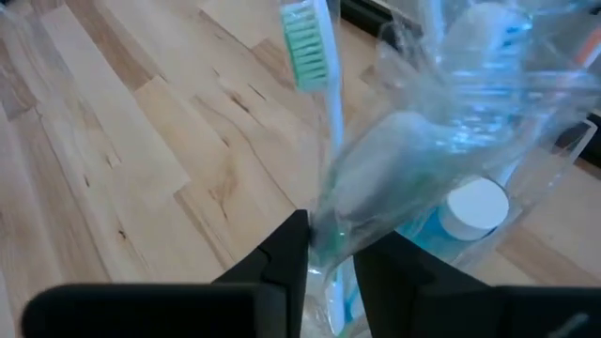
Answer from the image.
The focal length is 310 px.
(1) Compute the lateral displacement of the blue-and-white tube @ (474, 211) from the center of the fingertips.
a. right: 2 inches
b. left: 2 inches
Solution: a.
